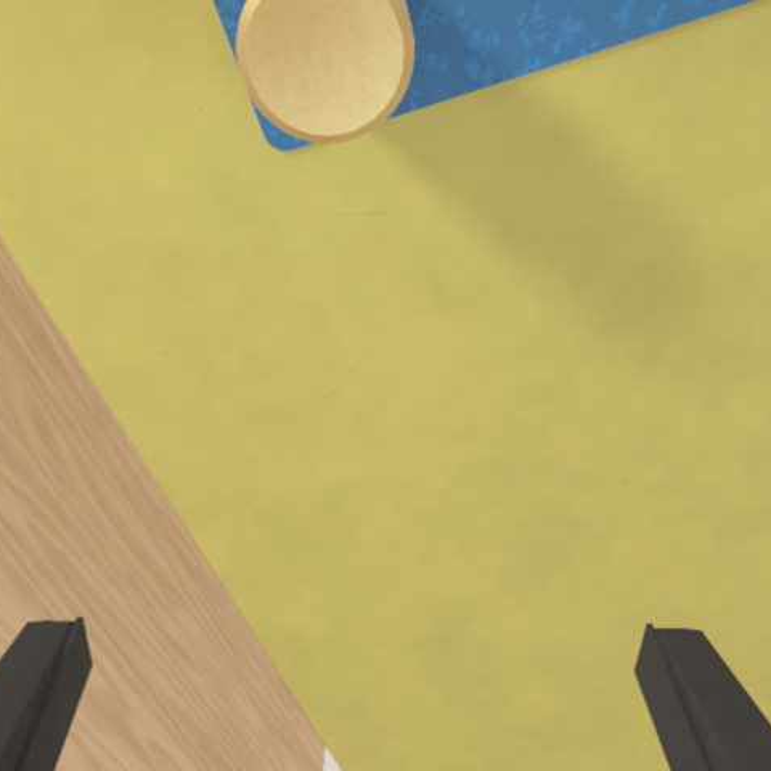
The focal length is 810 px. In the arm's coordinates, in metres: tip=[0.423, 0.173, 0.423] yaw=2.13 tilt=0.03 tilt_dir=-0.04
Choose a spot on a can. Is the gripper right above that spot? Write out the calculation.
Can: pixel (325, 63)
Going straight down, the gripper lands at: (373, 95)
Gap right in the picture ≈ -0.018 m
Gap up in the picture ≈ 0.035 m
Picture right, in the arm's axes = (cos(yaw), sin(yaw)) = (cos(2.13), sin(2.13)) = (-0.531, 0.848)
Picture up, in the arm's axes = (-sin(yaw), cos(yaw)) = (-0.848, -0.531)
Move = gap right · picture right + gap up · picture up = -0.018 · (-0.531, 0.848) + 0.035 · (-0.848, -0.531) = (-0.020, -0.034) m
New position = tip + move = (0.423, 0.173) + (-0.020, -0.034) = (0.403, 0.139) m
Length of the move = √((-0.020)² + (-0.034)²) = 0.039 m
Lined up (within 0.02 m)? 0.039 ≥ 0.02, so no
